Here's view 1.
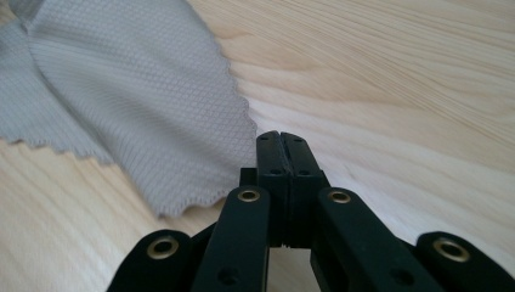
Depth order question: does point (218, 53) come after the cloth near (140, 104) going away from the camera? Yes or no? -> Yes
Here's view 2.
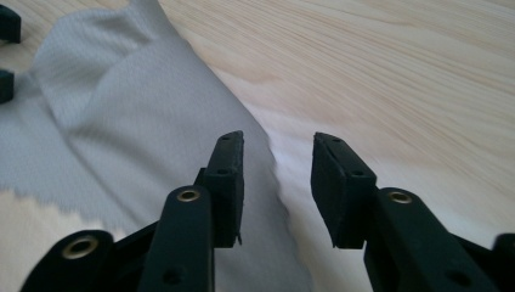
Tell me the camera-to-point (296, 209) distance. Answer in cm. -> 12.8 cm
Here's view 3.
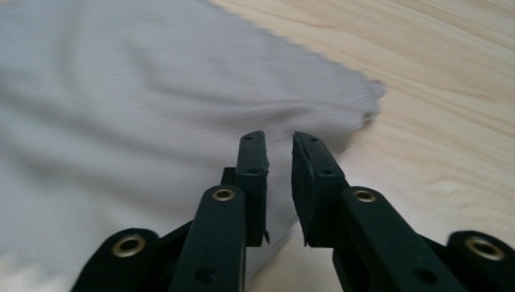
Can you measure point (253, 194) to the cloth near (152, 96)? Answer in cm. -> 11.3 cm
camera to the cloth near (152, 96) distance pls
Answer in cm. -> 15.9 cm
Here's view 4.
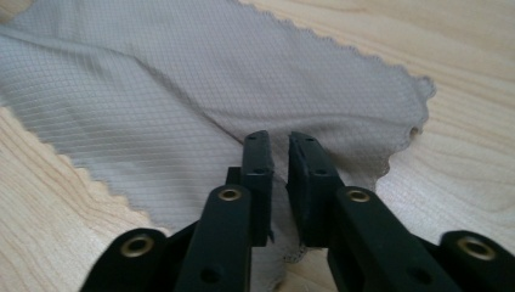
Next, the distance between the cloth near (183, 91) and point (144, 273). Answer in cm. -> 10.1 cm
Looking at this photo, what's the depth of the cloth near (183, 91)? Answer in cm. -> 13.6 cm
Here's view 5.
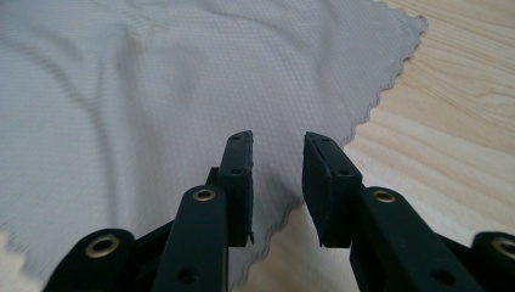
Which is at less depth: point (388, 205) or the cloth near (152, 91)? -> Point (388, 205)
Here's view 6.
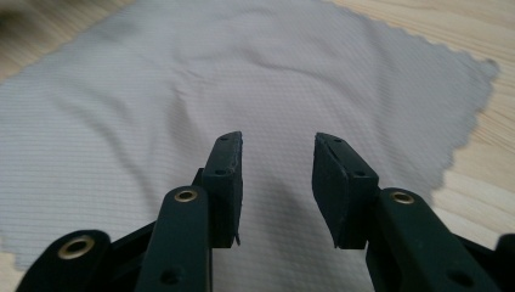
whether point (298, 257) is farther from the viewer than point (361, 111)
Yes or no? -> No
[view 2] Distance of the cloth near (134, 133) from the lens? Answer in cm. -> 12.0 cm
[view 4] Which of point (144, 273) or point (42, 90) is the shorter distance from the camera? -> Point (144, 273)
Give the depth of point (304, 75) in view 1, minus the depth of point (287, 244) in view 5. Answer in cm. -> 4.2 cm
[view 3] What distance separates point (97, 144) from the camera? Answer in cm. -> 14.2 cm
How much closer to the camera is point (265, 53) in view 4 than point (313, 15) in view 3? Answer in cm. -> 4.9 cm
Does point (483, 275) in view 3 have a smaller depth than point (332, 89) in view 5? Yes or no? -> Yes
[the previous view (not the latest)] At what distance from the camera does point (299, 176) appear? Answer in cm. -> 12.2 cm
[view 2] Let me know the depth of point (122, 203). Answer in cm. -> 12.1 cm
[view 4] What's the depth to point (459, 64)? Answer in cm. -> 13.8 cm
